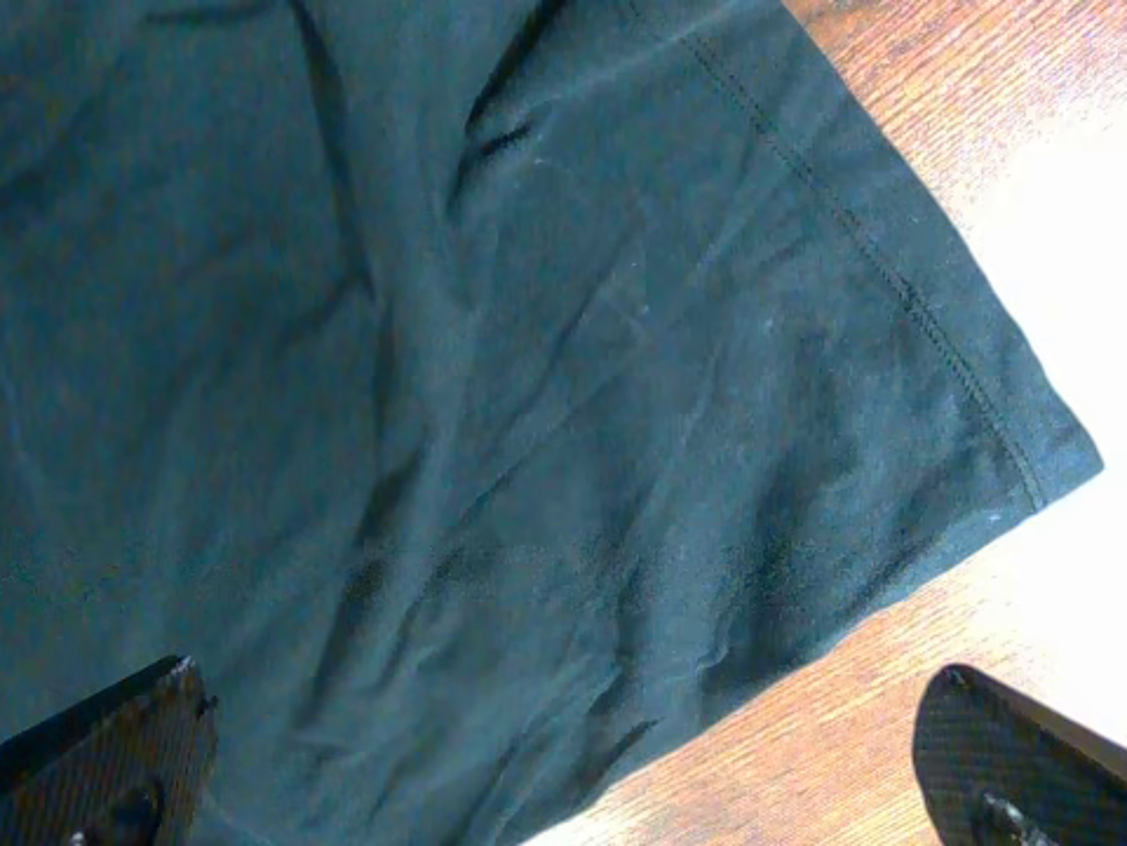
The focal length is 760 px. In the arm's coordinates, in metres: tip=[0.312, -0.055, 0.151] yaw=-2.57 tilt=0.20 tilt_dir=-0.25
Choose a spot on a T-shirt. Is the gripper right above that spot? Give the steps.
T-shirt: pixel (426, 363)
Where the gripper would land: (634, 392)
Offset right in the image ≈ -0.069 m
Offset up in the image ≈ 0.007 m
Image right, in the arm's axes = (cos(yaw), sin(yaw)) = (cos(-2.57), sin(-2.57)) = (-0.841, -0.541)
Image up, in the arm's axes = (-sin(yaw), cos(yaw)) = (0.541, -0.841)
Move = offset right × image right + offset up × image up = -0.069 × (-0.841, -0.541) + 0.007 × (0.541, -0.841) = (0.062, 0.031) m
New position = tip + move = (0.312, -0.055) + (0.062, 0.031) = (0.374, -0.024) m
Length of the move = √(0.062² + 0.031²) = 0.069 m
Lined up (within 0.02 m)? 0.069 ≥ 0.02, so no
